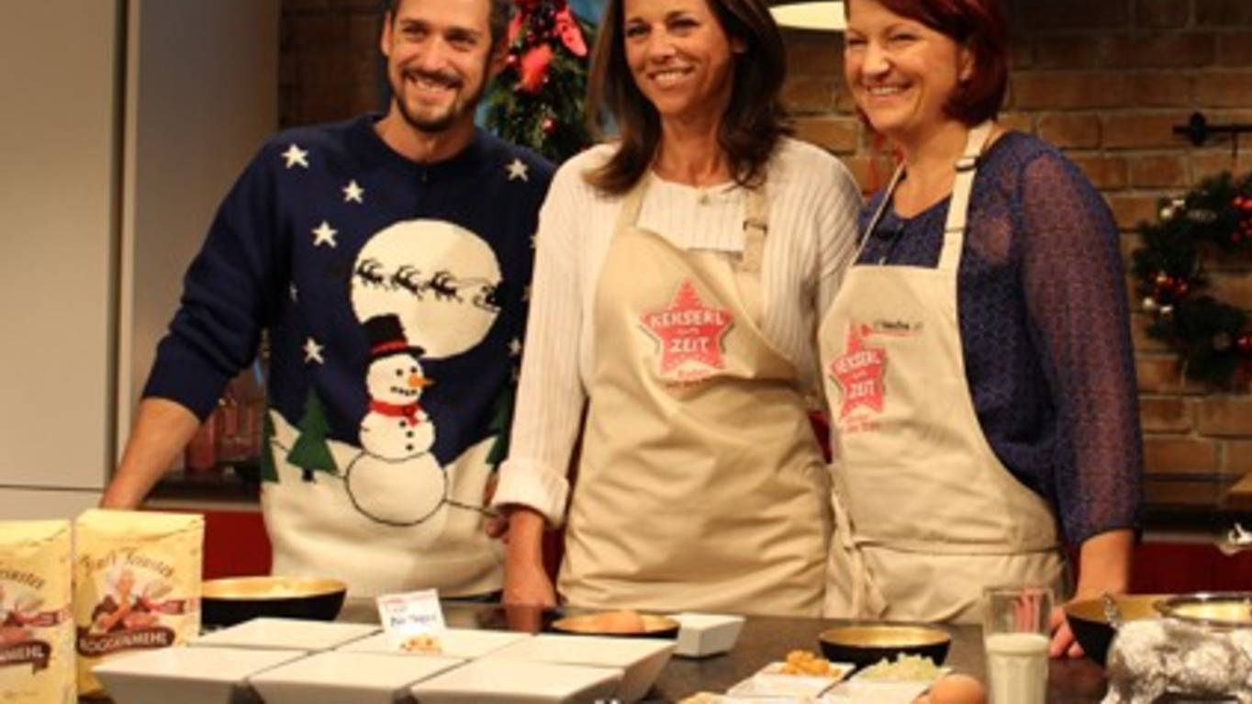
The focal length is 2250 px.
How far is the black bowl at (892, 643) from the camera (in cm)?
211.3
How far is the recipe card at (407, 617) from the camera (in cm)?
208.2
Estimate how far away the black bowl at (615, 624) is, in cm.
218.6
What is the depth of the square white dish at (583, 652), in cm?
197.7
